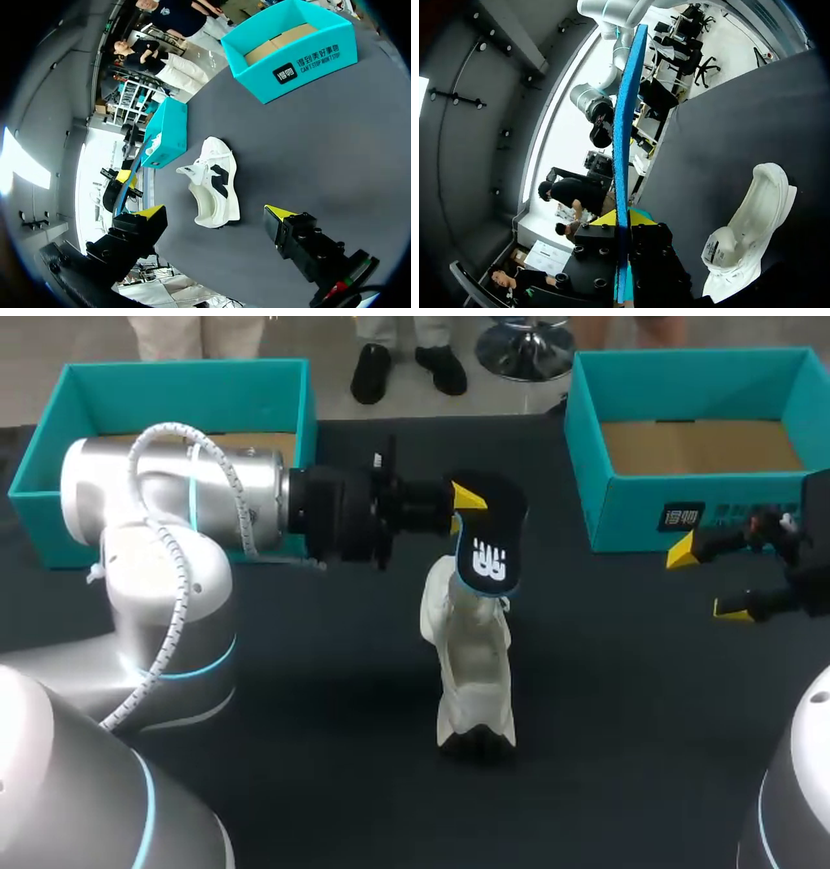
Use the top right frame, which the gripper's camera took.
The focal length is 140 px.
Input: Give the depth of the insole at x=625, y=125 relative to the camera. (in m) Answer in a sentence.
Output: As far as I can tell, the insole at x=625, y=125 is 0.08 m from the camera.
Input: Give the depth of point x=544, y=161 relative to the camera. (in m) Answer in a sentence.
Output: As far as I can tell, point x=544, y=161 is 2.96 m from the camera.
Input: Give the depth of point x=549, y=133 relative to the camera. (in m) Answer in a sentence.
Output: As far as I can tell, point x=549, y=133 is 2.93 m from the camera.
Input: Give the depth of point x=588, y=118 relative to the camera. (in m) Answer in a sentence.
Output: As far as I can tell, point x=588, y=118 is 0.41 m from the camera.
Input: Give the depth of point x=555, y=68 relative to the camera. (in m) Answer in a sentence.
Output: As far as I can tell, point x=555, y=68 is 2.52 m from the camera.
Input: Give the depth of point x=545, y=175 relative to the camera. (in m) Answer in a sentence.
Output: As far as I can tell, point x=545, y=175 is 2.98 m from the camera.
Input: Give the depth of point x=528, y=151 relative to the camera. (in m) Answer in a sentence.
Output: The depth at point x=528, y=151 is 2.54 m.
